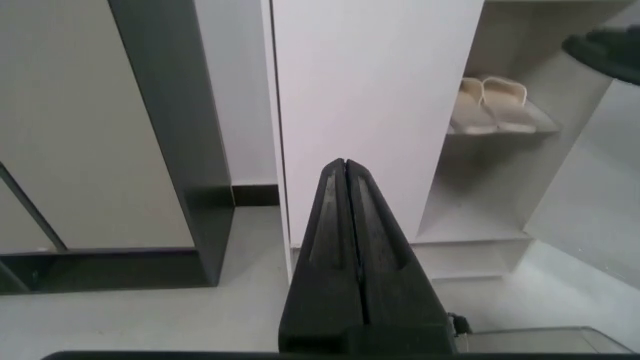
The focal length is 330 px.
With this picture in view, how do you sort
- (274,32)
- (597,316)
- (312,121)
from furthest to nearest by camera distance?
(597,316), (312,121), (274,32)

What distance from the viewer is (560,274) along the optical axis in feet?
2.409

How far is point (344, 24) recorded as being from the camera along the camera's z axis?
373 mm

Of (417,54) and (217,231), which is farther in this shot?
(217,231)

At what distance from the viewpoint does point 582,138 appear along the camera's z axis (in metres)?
0.496

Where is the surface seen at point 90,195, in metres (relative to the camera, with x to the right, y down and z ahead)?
(-0.353, 0.018, 0.521)

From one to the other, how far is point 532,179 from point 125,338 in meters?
0.823

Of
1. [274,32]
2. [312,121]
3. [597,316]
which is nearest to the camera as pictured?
[274,32]

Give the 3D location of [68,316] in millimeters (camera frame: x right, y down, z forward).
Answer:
(-493, 265, 664)

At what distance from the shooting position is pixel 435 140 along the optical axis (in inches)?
18.87

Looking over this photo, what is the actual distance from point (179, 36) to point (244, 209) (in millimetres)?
471

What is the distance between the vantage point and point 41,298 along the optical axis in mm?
692

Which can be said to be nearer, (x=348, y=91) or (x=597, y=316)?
(x=348, y=91)

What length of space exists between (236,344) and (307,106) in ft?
1.519

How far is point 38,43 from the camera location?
1.235 feet

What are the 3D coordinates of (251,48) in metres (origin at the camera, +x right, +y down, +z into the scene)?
(-0.126, -0.265, 0.648)

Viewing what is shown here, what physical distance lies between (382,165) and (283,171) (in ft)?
0.494

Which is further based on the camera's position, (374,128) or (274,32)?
(374,128)

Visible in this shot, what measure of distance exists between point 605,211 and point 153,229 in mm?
739

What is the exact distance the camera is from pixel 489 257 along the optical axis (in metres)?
0.706

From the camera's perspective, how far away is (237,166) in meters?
0.825

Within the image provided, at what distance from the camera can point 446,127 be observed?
0.466 meters

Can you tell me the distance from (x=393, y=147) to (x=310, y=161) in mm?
123
